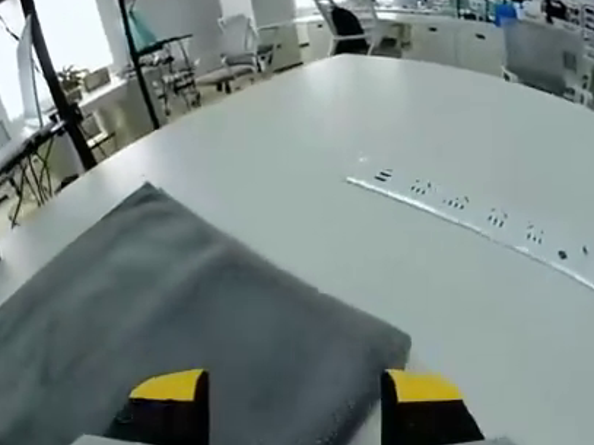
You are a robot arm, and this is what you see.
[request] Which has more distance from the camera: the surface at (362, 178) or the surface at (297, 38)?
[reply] The surface at (297, 38)
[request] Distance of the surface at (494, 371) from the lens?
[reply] 144 millimetres
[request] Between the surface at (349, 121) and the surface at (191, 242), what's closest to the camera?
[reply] The surface at (191, 242)
